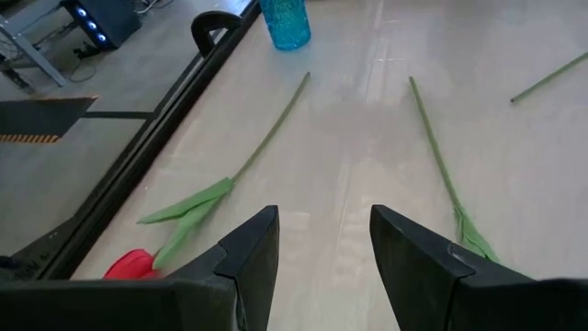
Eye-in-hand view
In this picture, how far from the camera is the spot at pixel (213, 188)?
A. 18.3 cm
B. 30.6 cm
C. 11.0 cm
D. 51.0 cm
B
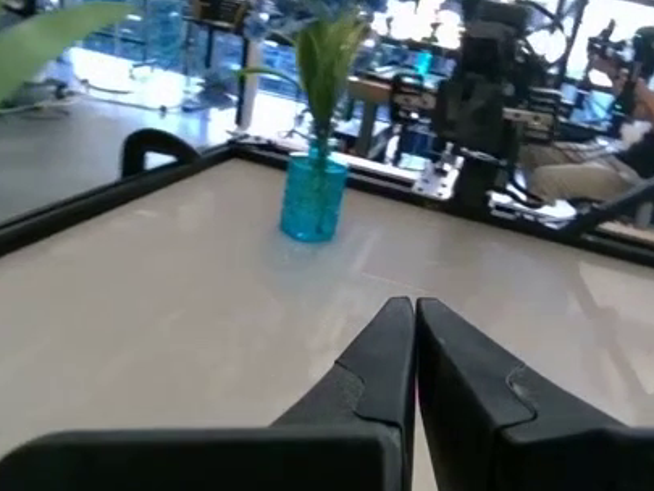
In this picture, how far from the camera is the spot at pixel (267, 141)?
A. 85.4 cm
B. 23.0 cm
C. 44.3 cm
A
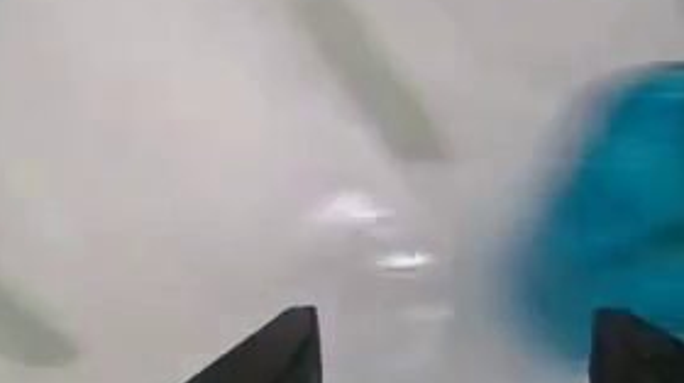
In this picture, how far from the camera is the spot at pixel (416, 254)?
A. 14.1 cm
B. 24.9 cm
B
